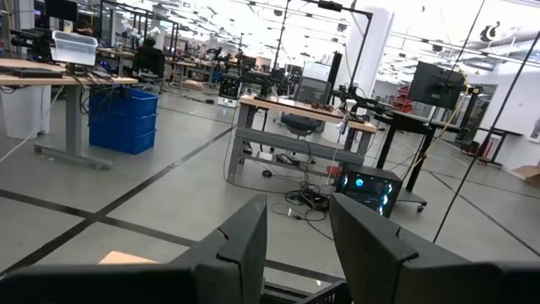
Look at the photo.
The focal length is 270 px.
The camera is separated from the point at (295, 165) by 282.4 centimetres.
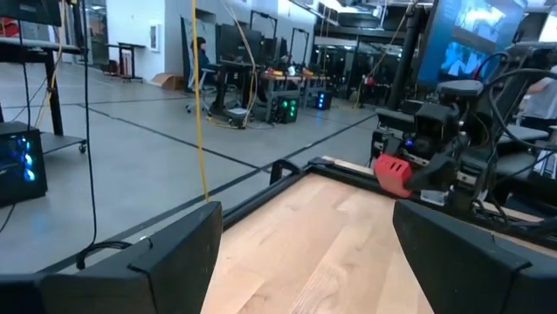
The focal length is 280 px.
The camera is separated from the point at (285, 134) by 436.6 centimetres.
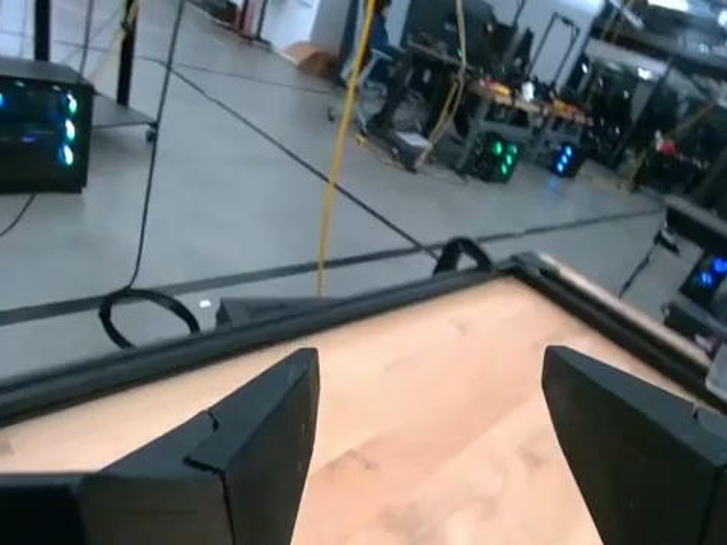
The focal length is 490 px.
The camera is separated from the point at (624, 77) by 511.3 centimetres.
